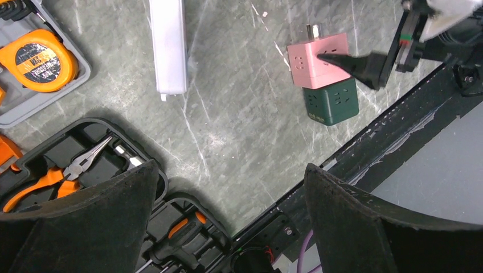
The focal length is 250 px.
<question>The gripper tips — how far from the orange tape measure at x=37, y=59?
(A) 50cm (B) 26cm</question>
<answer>(B) 26cm</answer>
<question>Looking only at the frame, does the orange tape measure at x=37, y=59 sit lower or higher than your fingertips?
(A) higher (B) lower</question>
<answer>(A) higher</answer>
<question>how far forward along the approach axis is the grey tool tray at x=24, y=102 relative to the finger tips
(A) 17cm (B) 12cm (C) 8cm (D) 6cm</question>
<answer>(B) 12cm</answer>
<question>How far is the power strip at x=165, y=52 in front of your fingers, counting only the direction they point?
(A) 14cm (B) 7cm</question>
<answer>(A) 14cm</answer>
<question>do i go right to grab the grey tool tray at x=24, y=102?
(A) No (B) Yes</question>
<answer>(A) No</answer>
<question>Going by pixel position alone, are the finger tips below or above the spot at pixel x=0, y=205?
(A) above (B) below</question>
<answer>(A) above</answer>
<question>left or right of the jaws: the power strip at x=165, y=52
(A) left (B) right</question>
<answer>(A) left</answer>
